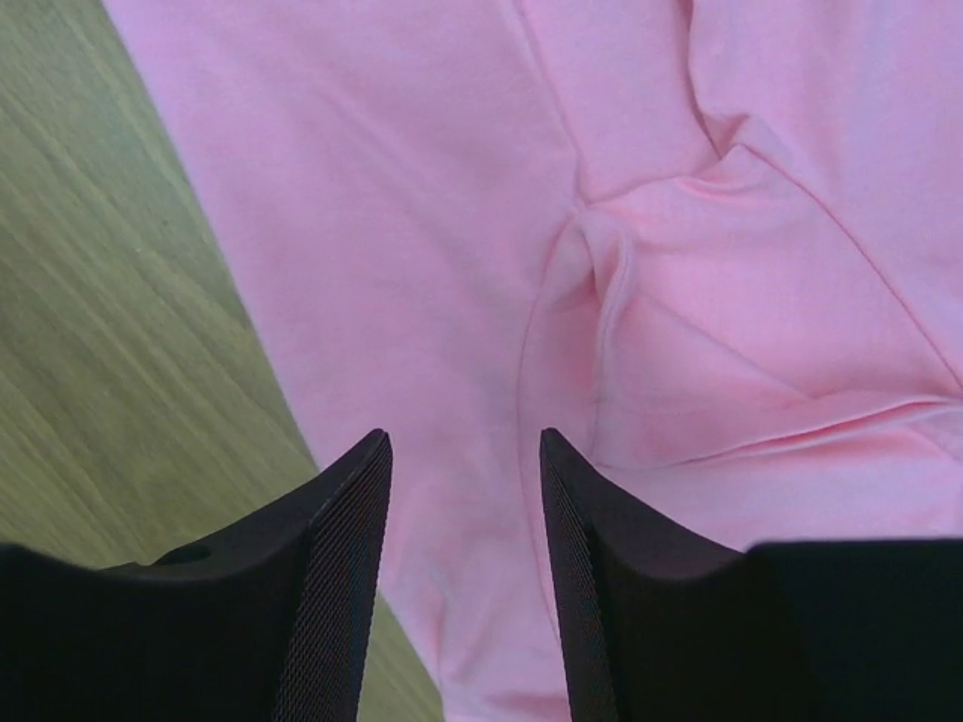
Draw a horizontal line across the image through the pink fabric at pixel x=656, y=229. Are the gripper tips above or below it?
Below
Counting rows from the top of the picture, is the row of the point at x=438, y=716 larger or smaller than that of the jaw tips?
Larger
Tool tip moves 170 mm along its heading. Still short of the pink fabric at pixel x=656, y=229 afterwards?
No
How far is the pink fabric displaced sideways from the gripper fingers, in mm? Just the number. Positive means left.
-59
